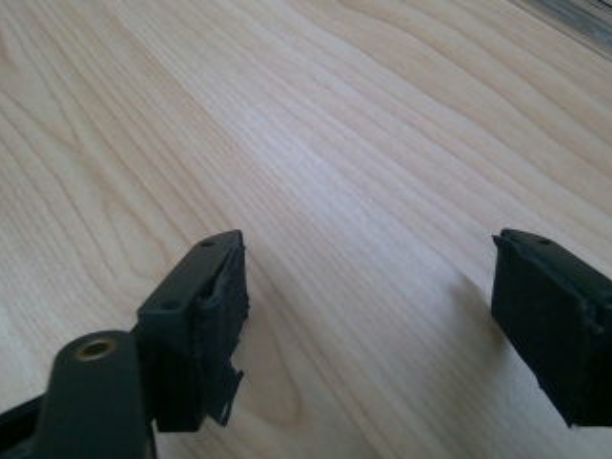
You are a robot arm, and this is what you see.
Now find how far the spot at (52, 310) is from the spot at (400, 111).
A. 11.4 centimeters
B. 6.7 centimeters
A
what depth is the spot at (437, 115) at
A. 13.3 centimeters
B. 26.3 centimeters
A
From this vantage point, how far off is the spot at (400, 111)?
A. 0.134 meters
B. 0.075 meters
A
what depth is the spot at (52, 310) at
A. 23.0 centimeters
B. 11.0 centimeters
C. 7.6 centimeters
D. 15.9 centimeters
B
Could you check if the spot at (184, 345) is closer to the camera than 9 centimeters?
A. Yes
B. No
A
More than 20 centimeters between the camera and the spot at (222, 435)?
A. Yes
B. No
B
